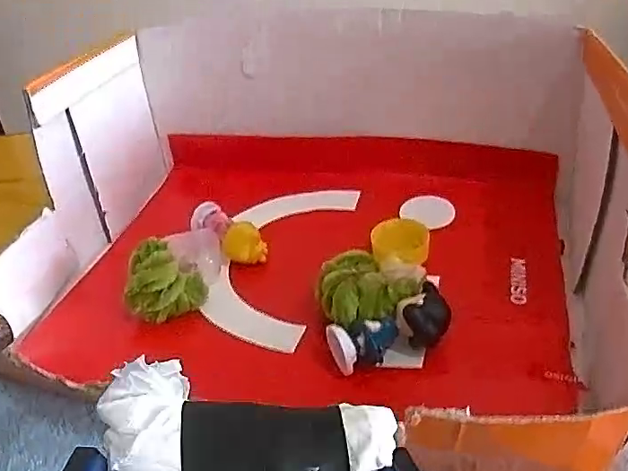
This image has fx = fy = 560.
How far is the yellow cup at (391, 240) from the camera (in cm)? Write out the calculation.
Actual span ~ 2.9 cm
Edges: (370, 240), (428, 242)
Span in pixels = sqrt((428 - 370)**2 + (242 - 240)**2) = 58 px
Depth = focal length * actual span / span in pixels = 560 * 2.9 / 58 = 28.0 cm
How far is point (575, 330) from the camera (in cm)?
21.4
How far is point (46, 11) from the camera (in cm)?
129.9
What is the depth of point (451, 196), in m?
0.304
